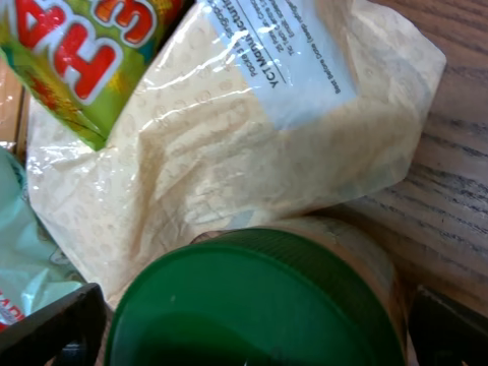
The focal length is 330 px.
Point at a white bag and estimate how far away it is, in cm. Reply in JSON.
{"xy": [268, 127], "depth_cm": 11.1}
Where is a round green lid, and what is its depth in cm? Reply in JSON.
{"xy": [250, 299], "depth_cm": 6.2}
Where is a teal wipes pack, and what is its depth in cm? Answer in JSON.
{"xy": [17, 272], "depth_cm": 15.4}
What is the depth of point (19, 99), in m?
0.19
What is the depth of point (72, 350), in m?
0.08
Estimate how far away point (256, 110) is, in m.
0.11
